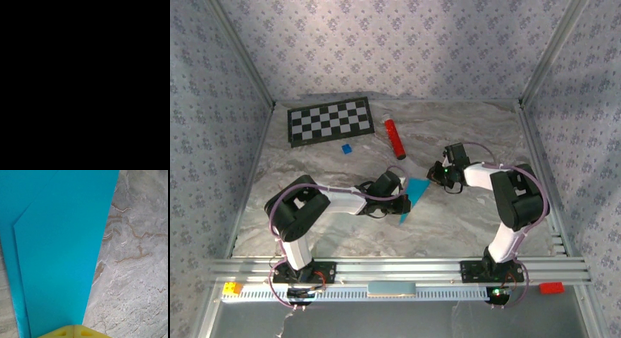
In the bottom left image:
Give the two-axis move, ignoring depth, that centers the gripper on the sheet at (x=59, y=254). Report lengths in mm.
Aiming the tool tip at the sheet at (x=59, y=254) without moving forward requires 6mm left and 44mm up.

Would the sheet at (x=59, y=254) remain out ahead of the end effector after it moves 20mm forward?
No

